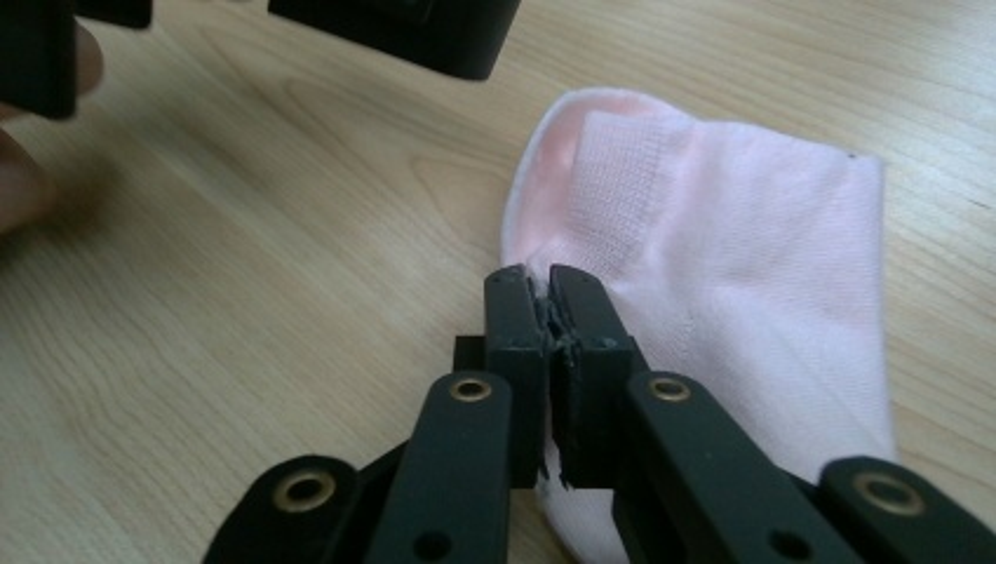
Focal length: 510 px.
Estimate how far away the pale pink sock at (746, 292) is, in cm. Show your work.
Physical size ≈ 7.5 cm
Endpoints: (504, 226), (882, 330)
Apparent size = sqrt((882 - 504)^2 + (330 - 226)^2) = 392 px
Depth = focal length * physical size / apparent size = 510 * 7.5 / 392 = 9.8 cm
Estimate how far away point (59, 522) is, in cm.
9.7
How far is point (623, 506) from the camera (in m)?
0.07
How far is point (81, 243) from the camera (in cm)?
13.2
